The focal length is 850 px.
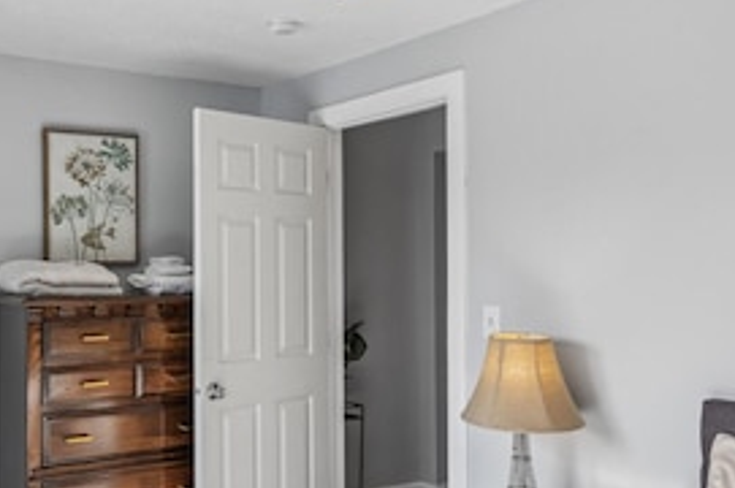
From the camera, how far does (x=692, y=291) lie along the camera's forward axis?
2.74 meters

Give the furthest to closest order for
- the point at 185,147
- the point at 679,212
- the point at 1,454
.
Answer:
the point at 185,147, the point at 1,454, the point at 679,212

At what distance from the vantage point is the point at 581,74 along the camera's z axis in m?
3.04

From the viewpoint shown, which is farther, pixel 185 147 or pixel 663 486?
pixel 185 147

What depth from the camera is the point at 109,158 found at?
385cm

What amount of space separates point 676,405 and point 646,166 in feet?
2.38

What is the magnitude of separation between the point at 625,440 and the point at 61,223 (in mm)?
2408

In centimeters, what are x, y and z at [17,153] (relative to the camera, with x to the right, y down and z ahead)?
(-155, -41, 357)

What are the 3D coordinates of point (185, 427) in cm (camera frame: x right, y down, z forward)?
(-78, 78, 357)

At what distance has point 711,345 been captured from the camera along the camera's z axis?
2695 mm

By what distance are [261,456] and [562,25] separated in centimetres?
207

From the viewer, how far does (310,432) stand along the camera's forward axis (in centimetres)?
391

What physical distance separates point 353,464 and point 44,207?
2222 millimetres

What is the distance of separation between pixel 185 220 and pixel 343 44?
3.82 feet

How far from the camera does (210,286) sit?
11.3 ft

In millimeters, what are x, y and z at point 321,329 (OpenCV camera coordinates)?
(-231, 396, 3989)

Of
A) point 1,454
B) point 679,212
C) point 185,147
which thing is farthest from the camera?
point 185,147

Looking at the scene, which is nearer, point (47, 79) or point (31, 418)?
point (31, 418)

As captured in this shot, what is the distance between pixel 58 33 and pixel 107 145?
0.68 m

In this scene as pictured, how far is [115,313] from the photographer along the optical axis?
333 cm

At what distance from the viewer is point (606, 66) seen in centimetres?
297

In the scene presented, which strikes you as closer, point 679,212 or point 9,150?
point 679,212

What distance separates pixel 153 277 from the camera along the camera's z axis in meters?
3.61
